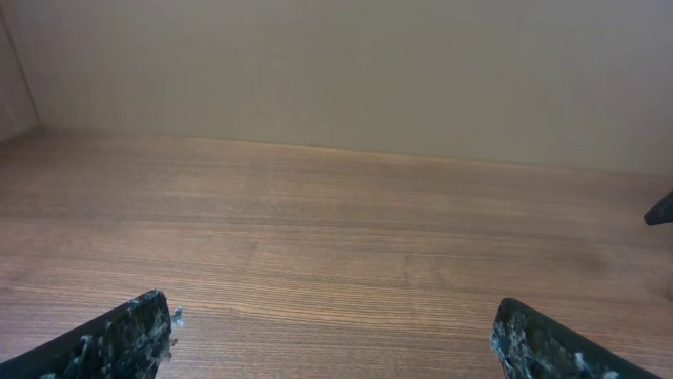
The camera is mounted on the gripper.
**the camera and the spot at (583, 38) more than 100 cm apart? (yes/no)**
No.

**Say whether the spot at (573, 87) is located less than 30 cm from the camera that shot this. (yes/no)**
No.

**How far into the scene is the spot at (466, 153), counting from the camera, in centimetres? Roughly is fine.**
That's 62 cm.

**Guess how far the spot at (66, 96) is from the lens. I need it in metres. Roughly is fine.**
Looks like 0.59 m.

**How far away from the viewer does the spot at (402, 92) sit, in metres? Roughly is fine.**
Estimated at 0.57 m.

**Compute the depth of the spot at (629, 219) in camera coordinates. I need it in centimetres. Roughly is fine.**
It's roughly 48 cm from the lens.

